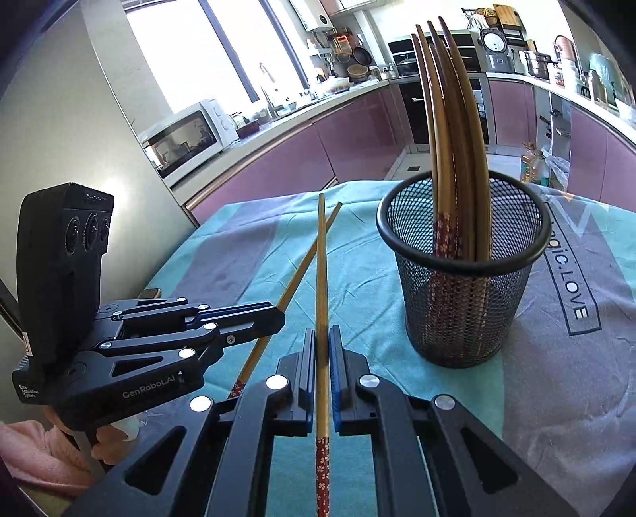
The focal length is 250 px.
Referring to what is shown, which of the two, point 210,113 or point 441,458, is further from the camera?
point 210,113

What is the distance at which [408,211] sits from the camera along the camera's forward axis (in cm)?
13.0

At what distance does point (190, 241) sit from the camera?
0.442 meters

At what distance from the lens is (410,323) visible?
149 millimetres

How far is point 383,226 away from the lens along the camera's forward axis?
4.18 inches

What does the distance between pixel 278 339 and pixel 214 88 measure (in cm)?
173.6

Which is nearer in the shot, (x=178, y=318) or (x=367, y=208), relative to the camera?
(x=178, y=318)

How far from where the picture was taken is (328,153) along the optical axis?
1117 millimetres

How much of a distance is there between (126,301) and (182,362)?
0.104 meters

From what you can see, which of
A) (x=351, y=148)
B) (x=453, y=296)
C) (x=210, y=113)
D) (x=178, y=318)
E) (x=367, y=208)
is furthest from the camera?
(x=351, y=148)

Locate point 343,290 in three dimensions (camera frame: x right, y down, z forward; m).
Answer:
(0.021, 0.014, 0.218)

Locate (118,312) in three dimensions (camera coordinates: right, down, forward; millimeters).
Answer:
(-131, 24, 118)

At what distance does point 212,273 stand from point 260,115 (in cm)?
140.1

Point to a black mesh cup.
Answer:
(461, 286)

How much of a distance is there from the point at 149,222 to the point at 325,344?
53.3 cm

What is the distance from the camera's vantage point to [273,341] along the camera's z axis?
20.5cm

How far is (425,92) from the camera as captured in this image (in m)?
0.110

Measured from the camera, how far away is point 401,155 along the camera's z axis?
206.4 cm
